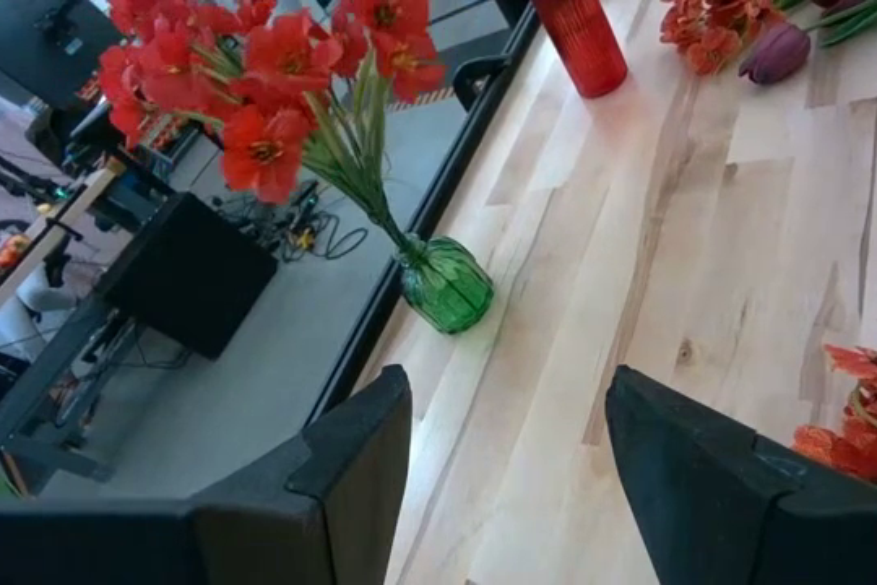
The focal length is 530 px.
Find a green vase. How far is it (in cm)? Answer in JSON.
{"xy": [449, 290], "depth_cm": 41.2}
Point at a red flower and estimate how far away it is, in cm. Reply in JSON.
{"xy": [265, 138], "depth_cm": 19.2}
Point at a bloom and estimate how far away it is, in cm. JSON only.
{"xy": [777, 57], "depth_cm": 37.8}
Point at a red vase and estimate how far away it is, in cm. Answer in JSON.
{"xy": [582, 54], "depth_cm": 48.3}
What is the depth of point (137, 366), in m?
3.022
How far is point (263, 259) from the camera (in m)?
2.702
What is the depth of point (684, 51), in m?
0.466
